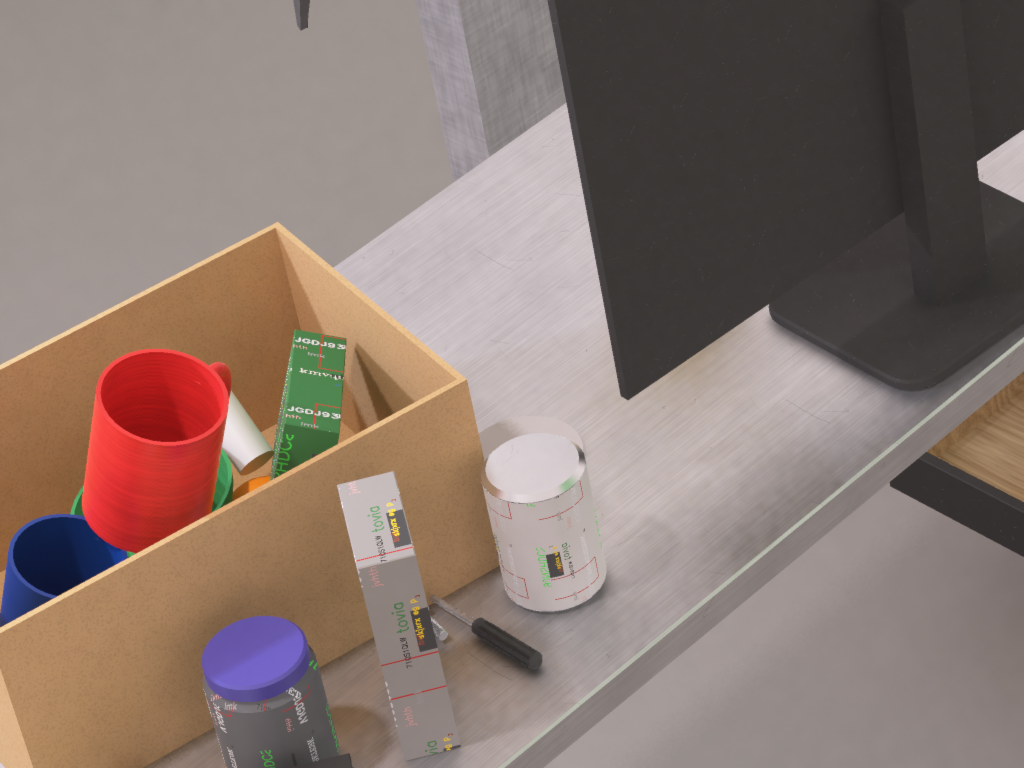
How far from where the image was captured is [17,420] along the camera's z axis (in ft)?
9.116

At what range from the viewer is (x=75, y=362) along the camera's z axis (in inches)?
109.60

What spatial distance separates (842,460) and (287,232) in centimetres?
44.1

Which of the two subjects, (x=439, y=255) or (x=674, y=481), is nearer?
(x=674, y=481)

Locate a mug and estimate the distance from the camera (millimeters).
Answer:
[154, 446], 2553 millimeters

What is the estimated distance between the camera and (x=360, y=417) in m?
2.867

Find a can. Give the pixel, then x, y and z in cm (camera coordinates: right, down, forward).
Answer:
(544,522), at (2.2, 9.6, 265.0)

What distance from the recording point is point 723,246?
2739 mm

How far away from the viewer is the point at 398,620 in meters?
2.536

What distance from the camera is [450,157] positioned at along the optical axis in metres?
3.989

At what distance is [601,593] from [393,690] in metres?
0.210

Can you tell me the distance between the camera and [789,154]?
274.6 cm

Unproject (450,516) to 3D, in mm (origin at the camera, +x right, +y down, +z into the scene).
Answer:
(-43, 94, 2704)

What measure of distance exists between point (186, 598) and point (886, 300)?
0.627 metres

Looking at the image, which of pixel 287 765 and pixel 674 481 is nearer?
pixel 287 765

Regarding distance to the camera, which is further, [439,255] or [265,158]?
[265,158]

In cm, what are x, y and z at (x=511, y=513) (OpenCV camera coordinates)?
(0.0, 9.0, 265.0)

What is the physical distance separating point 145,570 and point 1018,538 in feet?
4.156

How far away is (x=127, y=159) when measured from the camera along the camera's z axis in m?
4.714
